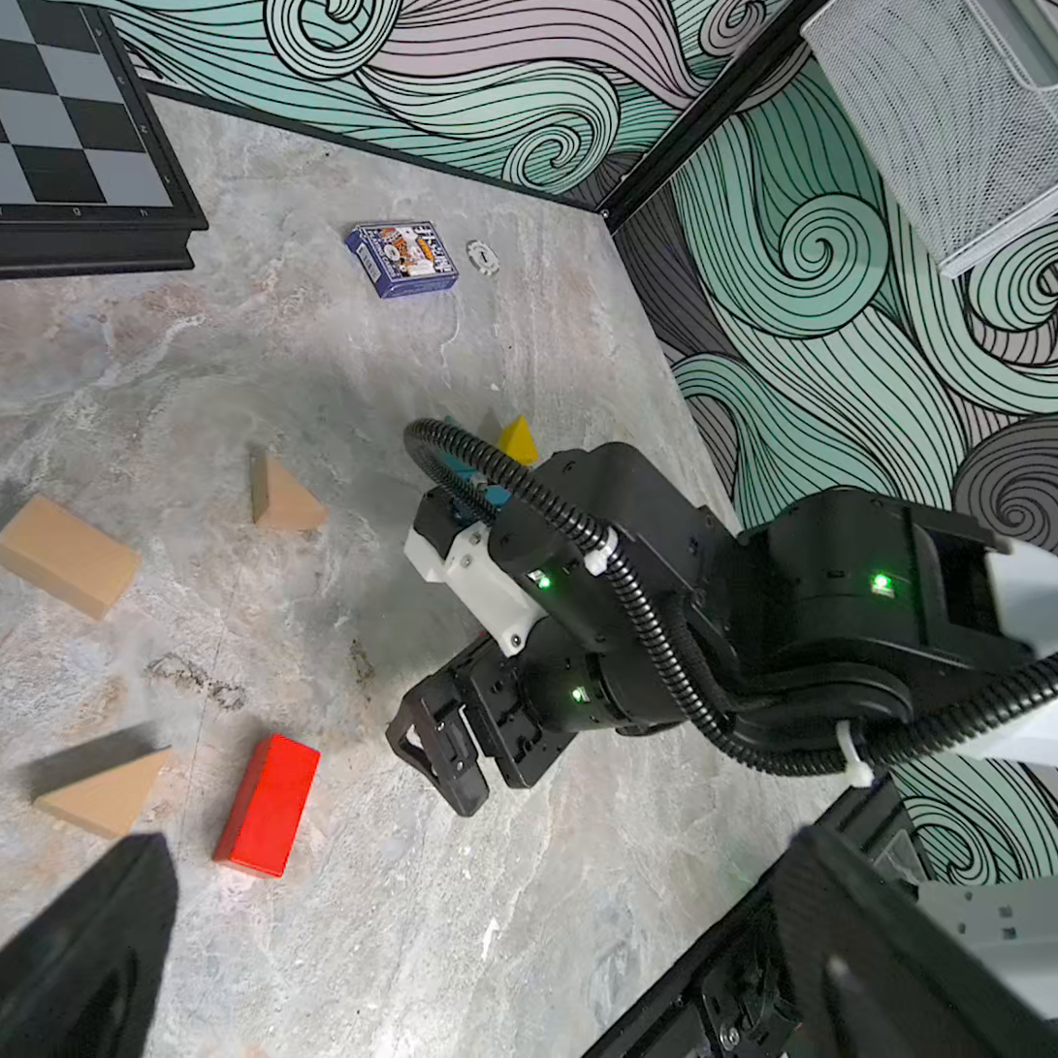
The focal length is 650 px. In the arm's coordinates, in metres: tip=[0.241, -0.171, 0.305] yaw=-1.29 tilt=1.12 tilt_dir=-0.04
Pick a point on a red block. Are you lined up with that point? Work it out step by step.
Red block: pixel (267, 809)
Where the gripper would land if lowered straight down: (126, 899)
Gap right in the image ~ 0.051 m
Gap up in the image ~ 0.037 m
Image right, in the arm's axes = (cos(yaw), sin(yaw)) = (cos(-1.29), sin(-1.29)) = (0.277, -0.961)
Image up, in the arm's axes = (-sin(yaw), cos(yaw)) = (0.961, 0.277)
Move = gap right * image right + gap up * image up = 0.051 * (0.277, -0.961) + 0.037 * (0.961, 0.277) = (0.050, -0.039) m
Target = tip + move = (0.241, -0.171) + (0.050, -0.039) = (0.291, -0.210) m
Distance to move = sqrt(0.050**2 + (-0.039)**2) = 0.063 m
Lined up (within 0.02 m)? 0.063 >= 0.02, so no
